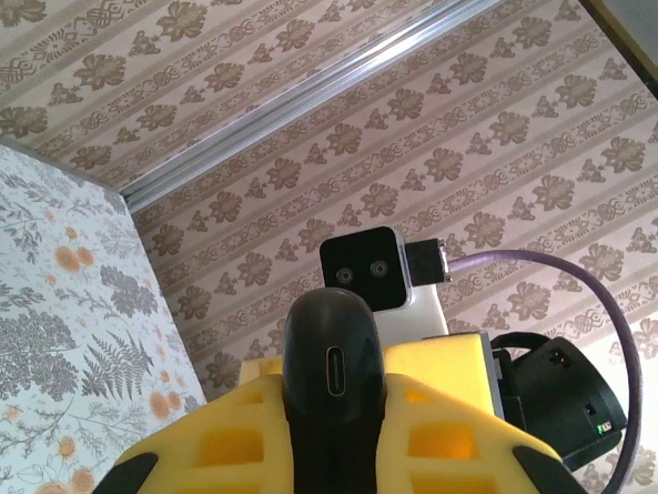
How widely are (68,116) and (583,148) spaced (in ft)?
2.795

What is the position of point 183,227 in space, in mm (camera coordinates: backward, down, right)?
(-868, -40, -293)

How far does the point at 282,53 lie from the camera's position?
0.739 meters

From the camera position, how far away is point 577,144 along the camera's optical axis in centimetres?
76.5

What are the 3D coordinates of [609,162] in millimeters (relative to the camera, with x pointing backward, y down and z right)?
(-751, -147, 491)

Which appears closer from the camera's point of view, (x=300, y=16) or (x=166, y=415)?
(x=166, y=415)

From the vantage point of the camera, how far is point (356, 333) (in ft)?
0.275

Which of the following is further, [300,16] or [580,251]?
[580,251]

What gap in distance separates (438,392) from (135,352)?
0.627 m

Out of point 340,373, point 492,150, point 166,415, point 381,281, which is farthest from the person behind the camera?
point 492,150

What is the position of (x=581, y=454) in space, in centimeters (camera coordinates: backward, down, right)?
(-24.7, 11.9, 14.5)

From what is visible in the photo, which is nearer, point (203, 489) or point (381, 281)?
point (203, 489)

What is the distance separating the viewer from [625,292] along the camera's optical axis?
713 mm

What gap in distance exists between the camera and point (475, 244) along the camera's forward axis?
0.767m

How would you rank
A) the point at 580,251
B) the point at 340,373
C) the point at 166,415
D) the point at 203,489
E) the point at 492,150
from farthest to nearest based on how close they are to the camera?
1. the point at 492,150
2. the point at 580,251
3. the point at 166,415
4. the point at 340,373
5. the point at 203,489

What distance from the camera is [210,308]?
0.829 meters

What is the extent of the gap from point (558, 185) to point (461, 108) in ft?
0.739

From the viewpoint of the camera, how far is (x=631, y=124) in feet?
2.472

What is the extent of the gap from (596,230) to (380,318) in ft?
2.243

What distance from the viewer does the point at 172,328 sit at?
2.466 ft

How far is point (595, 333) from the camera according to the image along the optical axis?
71.1 centimetres

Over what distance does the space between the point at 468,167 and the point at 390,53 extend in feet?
0.893

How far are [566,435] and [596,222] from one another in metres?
0.630
